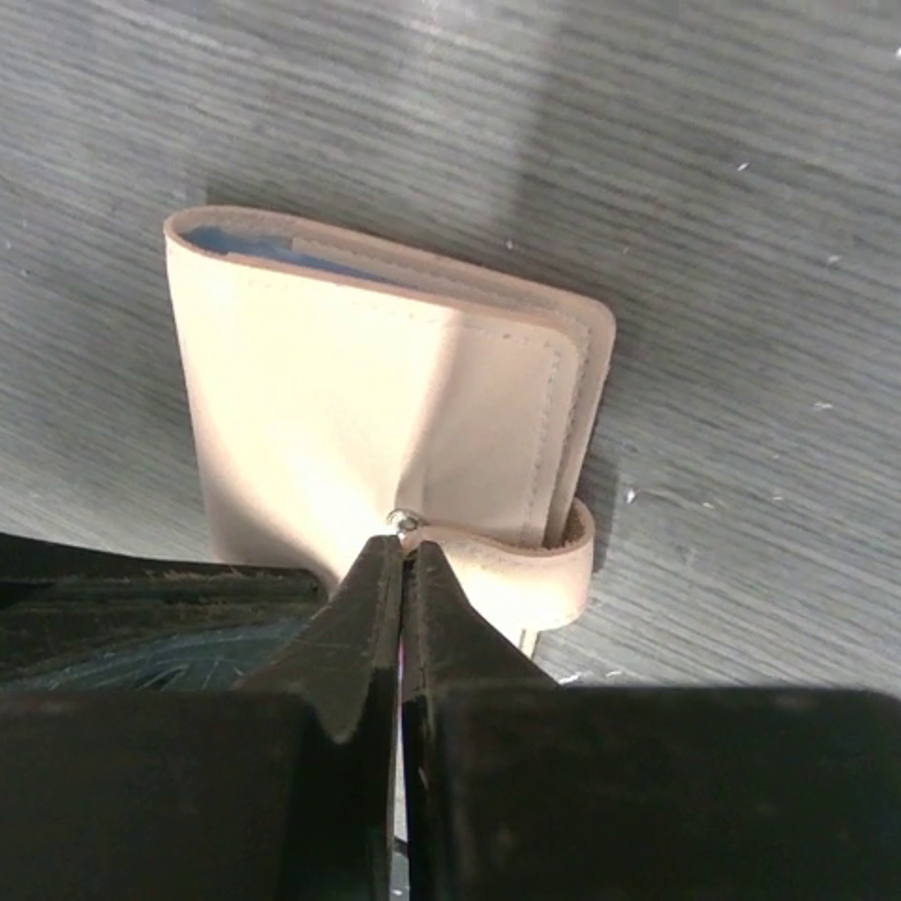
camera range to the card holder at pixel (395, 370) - 0.137m.
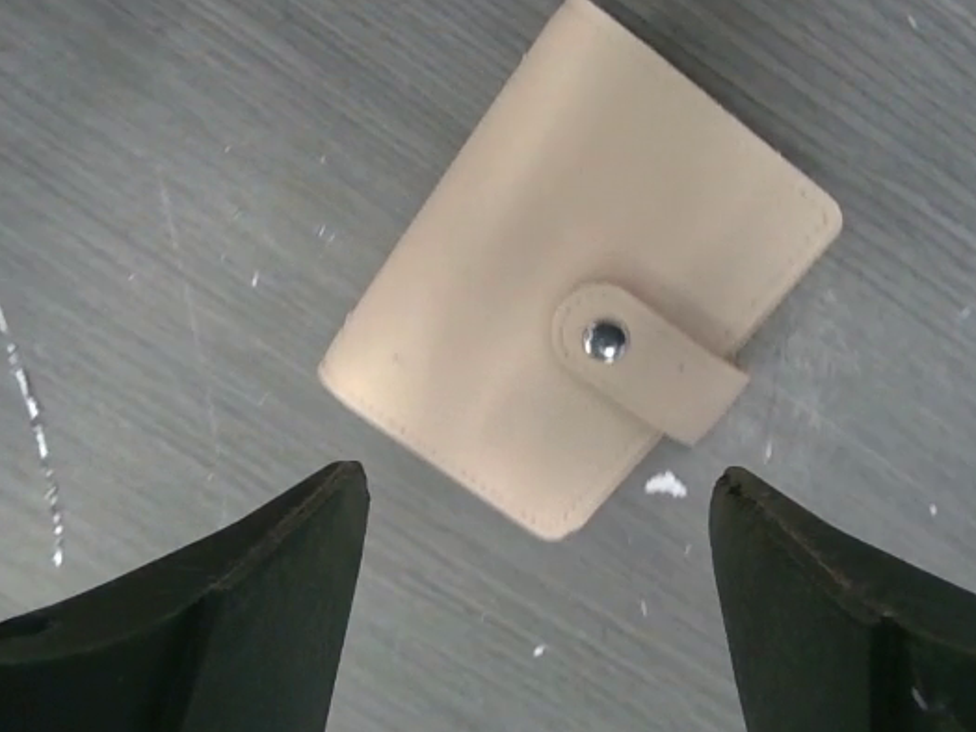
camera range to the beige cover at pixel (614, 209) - 0.172m.
